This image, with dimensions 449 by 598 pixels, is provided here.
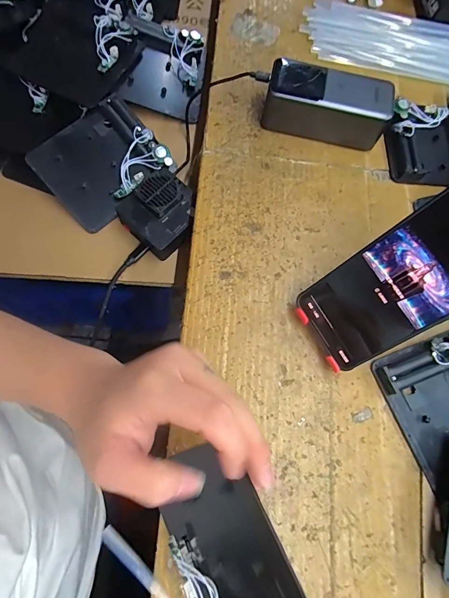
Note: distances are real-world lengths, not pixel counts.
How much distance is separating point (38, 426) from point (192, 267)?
22.3cm

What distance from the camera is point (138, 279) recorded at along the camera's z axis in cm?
40.8

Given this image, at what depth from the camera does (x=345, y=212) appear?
38.2cm

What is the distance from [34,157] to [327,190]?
326mm

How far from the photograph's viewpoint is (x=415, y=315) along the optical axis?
27.3 cm

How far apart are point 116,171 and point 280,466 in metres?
0.36

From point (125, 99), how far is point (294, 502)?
0.47 m

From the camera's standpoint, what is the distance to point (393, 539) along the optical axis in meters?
0.29

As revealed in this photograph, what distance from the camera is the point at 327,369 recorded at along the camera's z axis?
0.33 metres

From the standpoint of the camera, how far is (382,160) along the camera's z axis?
0.41 m

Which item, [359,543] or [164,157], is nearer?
[359,543]

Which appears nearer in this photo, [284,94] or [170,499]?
[170,499]

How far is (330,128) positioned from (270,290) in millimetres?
195

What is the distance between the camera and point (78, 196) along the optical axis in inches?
16.40

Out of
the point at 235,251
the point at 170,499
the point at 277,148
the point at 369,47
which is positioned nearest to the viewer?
the point at 170,499

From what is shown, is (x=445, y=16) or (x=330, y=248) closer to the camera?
(x=330, y=248)

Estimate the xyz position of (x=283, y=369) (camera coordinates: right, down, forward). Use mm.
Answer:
(53, 63, 324)

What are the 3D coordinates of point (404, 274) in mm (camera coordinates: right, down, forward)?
(137, -18, 274)

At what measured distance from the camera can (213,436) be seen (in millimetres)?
180

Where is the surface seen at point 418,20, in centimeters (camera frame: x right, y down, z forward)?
(25.1, -35.9, 46.6)

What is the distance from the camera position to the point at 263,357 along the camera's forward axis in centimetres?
32.7

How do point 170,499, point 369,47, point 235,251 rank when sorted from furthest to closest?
point 369,47
point 235,251
point 170,499

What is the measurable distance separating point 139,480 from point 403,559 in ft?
0.77
